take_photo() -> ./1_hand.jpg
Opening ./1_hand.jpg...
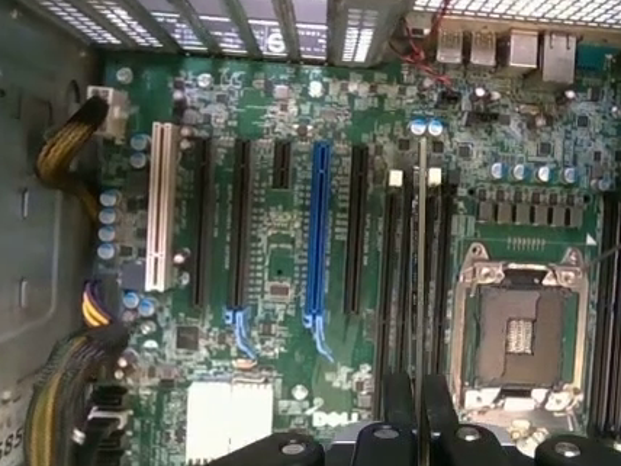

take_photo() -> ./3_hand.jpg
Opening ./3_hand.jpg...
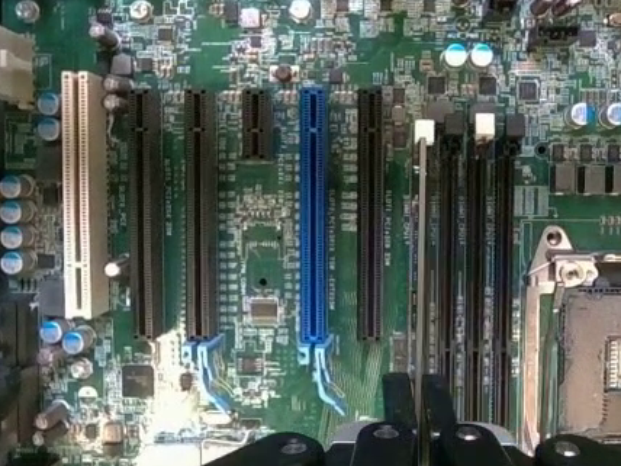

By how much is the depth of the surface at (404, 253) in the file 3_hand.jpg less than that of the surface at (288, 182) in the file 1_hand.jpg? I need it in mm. 93 mm.
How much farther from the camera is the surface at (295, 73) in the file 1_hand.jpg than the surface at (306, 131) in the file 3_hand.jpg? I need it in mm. 106 mm.
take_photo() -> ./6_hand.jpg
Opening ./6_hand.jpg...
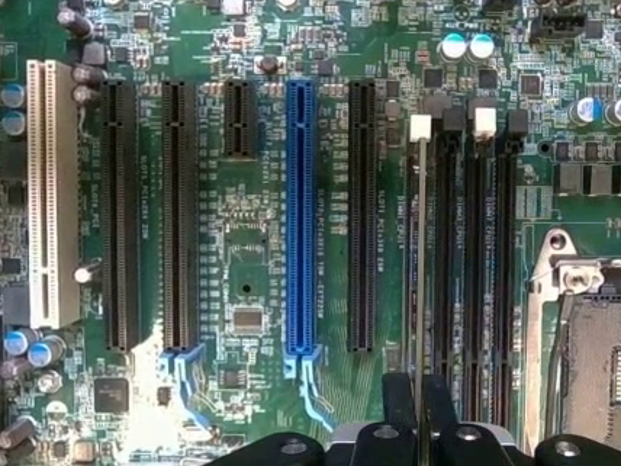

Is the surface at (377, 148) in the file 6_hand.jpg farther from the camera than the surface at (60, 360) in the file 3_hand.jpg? No.
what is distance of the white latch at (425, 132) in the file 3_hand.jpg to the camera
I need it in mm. 187 mm.
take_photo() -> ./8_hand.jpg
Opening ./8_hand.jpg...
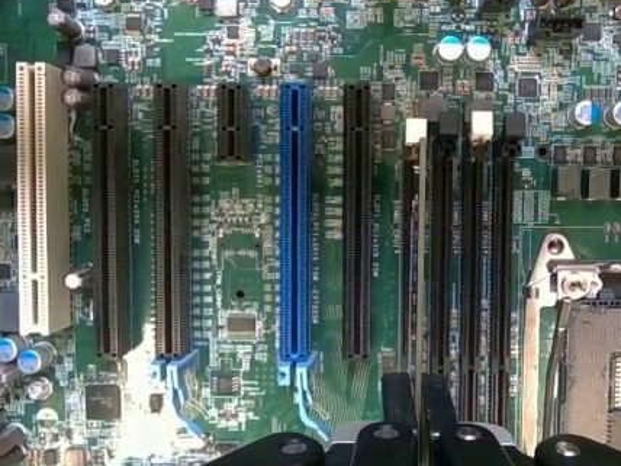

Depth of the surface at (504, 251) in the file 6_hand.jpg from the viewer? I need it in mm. 189 mm.
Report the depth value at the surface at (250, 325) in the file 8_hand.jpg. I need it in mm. 199 mm.
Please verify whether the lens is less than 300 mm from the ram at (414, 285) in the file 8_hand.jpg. Yes.
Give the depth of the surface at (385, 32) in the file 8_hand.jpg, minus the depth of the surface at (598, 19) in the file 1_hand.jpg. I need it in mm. -63 mm.
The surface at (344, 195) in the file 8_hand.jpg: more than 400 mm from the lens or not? No.
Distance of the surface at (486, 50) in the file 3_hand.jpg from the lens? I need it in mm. 193 mm.
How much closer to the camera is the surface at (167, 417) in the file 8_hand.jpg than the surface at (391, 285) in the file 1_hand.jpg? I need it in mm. 106 mm.
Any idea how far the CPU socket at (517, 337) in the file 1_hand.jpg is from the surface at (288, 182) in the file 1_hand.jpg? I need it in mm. 153 mm.
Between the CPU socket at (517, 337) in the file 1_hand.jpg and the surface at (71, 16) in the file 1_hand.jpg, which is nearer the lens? The surface at (71, 16) in the file 1_hand.jpg.
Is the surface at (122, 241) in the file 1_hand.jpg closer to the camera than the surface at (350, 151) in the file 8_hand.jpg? No.
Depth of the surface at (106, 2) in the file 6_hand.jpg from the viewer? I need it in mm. 198 mm.
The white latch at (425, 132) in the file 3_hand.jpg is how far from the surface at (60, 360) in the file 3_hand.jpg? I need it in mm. 159 mm.
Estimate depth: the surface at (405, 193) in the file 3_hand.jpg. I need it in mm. 208 mm.
